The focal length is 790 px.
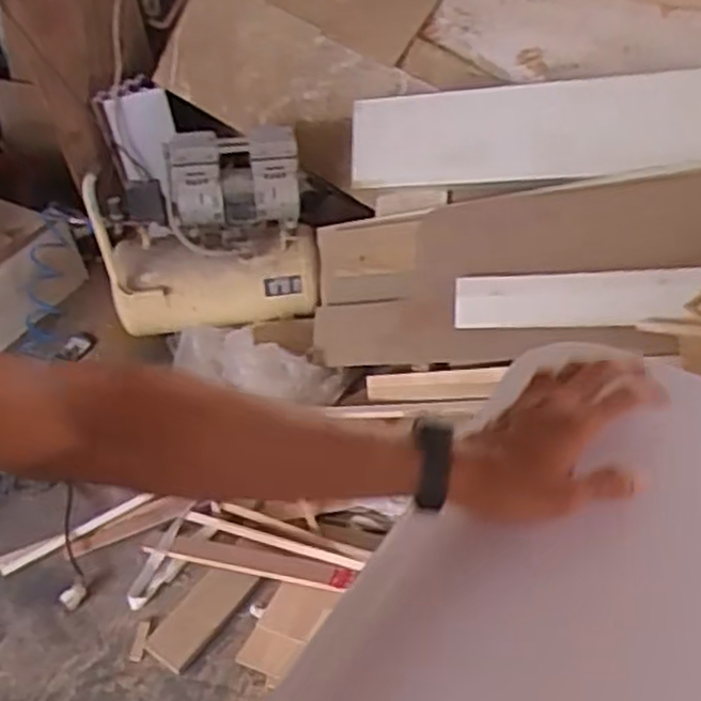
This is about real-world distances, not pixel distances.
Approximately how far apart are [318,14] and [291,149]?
464mm

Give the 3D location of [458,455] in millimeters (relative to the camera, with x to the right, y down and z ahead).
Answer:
(69, 66, 496)

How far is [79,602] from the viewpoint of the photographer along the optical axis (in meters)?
1.518

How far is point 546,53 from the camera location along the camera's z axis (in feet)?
6.036

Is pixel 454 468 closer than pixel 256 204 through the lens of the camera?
Yes

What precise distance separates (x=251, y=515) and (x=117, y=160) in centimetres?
97.9

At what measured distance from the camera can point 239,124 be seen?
6.249 ft

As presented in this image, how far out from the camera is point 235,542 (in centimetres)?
154.8

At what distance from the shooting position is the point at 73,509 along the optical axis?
5.368 ft

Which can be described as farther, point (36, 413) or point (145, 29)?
point (145, 29)

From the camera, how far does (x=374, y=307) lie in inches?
69.95

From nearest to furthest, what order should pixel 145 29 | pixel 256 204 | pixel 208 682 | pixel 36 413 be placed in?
1. pixel 36 413
2. pixel 208 682
3. pixel 256 204
4. pixel 145 29

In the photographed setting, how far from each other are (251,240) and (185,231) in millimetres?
153

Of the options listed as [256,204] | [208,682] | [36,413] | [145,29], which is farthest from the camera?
[145,29]

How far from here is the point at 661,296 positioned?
1.493 meters

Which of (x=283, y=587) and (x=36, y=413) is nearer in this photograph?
(x=36, y=413)

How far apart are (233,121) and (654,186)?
0.973 metres

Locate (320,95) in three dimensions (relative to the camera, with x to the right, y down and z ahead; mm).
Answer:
(-72, -605, 1918)

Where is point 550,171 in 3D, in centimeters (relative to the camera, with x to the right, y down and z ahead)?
(45.8, -40.8, 183.0)

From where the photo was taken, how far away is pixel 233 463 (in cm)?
46.1

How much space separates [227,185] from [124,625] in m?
0.945

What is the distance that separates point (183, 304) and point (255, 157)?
1.221ft

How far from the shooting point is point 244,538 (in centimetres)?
154.8
